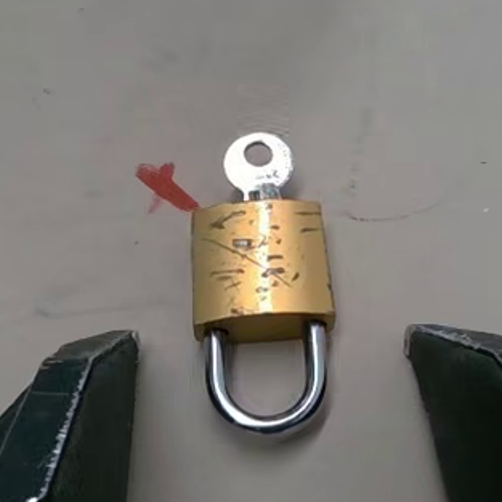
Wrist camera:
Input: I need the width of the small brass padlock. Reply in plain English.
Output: My estimate is 2.3 cm.
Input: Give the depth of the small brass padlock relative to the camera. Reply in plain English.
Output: Its depth is about 10.3 cm.
